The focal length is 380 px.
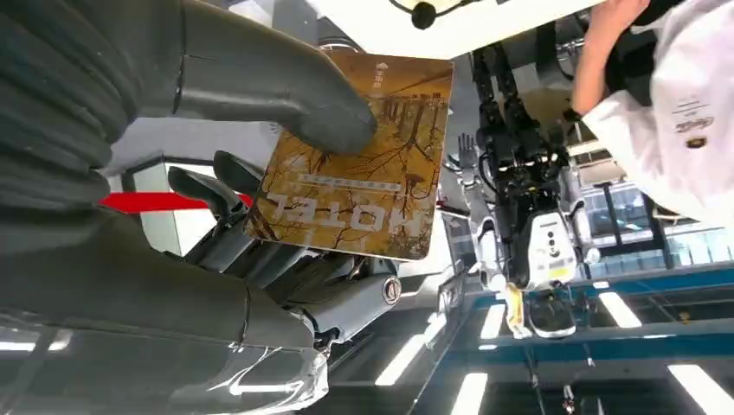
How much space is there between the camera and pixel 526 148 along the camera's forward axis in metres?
2.012

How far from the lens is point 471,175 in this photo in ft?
6.499

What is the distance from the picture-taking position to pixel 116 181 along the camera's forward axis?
310.0cm

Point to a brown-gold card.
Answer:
(363, 164)
